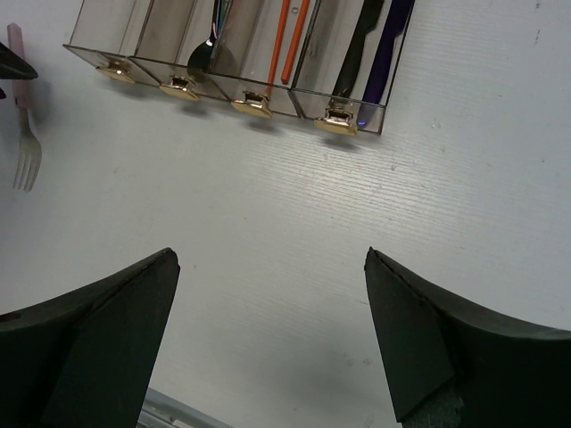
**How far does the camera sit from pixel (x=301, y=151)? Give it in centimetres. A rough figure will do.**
35 cm

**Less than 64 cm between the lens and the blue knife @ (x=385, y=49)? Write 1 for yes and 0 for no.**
1

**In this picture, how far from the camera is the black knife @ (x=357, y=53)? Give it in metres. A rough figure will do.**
0.34 m

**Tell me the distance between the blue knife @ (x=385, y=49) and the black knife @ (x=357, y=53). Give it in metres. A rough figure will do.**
0.03 m

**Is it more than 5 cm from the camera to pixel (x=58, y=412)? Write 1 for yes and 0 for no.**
1

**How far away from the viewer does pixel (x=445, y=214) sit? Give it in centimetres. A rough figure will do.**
31 cm

